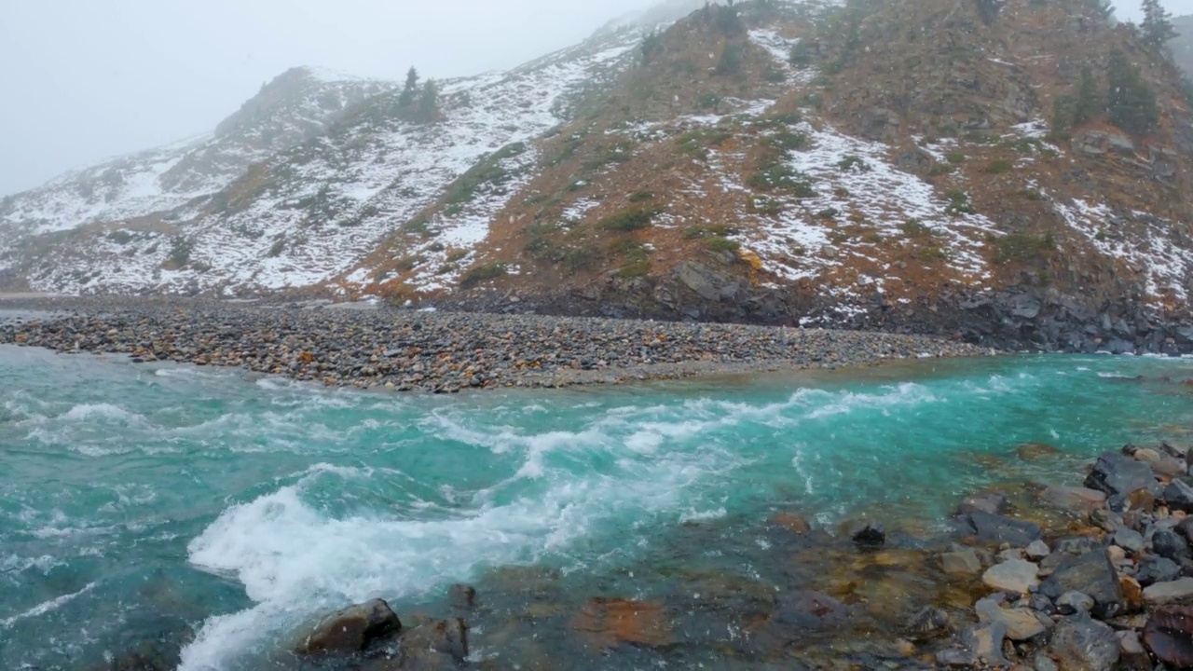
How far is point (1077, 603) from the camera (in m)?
5.879
